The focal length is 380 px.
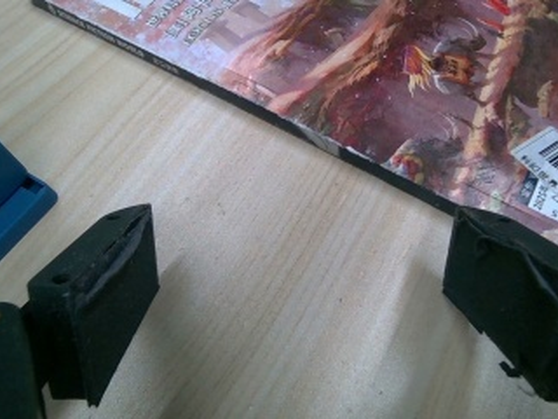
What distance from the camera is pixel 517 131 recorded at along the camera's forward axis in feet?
0.400

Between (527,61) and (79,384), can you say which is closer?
(79,384)

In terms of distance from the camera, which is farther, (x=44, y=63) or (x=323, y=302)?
(x=44, y=63)

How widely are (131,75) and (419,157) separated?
0.346ft

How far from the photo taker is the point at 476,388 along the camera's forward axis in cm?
9.0

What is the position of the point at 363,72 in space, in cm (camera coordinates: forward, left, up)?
(13.2, -2.9, 4.8)

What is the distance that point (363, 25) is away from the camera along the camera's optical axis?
0.144 m

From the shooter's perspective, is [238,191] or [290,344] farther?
[238,191]

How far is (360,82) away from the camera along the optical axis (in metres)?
0.130

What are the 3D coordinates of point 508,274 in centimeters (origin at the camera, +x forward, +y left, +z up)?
(7.4, -4.4, -1.3)

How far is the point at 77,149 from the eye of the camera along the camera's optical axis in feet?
0.402

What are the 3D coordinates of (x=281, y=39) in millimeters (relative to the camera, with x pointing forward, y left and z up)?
(140, -1, 63)

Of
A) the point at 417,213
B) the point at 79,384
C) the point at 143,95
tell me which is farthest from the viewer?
the point at 143,95

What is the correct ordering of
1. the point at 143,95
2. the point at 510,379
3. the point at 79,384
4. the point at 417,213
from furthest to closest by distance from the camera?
the point at 143,95 > the point at 417,213 > the point at 510,379 > the point at 79,384

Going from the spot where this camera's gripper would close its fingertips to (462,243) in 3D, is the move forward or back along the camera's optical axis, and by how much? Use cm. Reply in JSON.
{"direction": "back", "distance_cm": 2.9}

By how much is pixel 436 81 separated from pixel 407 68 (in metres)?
0.011

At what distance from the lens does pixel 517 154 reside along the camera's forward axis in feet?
0.387

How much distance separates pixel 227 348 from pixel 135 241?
3.8 cm

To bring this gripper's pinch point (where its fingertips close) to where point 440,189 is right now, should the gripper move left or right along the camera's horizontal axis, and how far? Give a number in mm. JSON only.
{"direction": "right", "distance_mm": 40}

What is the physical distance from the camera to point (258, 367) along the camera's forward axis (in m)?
0.092

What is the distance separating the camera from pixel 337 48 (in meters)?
0.138

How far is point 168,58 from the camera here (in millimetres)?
137

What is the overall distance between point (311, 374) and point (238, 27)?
12.4cm

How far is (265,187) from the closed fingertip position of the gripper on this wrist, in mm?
18

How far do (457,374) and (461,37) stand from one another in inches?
4.61

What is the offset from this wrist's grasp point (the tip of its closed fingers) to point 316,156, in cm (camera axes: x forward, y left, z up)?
(0.9, -0.5, 2.5)

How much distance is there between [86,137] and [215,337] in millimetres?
80
